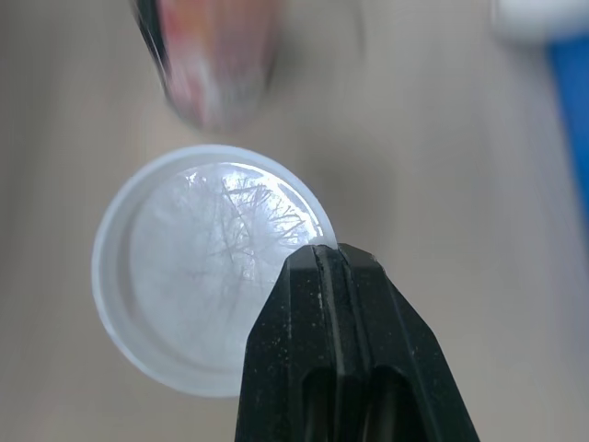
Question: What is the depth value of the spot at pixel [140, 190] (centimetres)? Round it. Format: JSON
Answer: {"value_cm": 11}

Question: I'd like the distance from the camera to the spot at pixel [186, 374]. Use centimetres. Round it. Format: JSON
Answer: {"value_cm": 10}

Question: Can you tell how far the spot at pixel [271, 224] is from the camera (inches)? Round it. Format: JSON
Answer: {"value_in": 4}

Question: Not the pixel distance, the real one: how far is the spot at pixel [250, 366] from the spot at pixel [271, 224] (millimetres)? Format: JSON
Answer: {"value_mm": 58}

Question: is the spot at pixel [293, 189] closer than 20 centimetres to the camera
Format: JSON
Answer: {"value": true}

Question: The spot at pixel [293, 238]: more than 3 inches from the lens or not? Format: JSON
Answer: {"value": true}

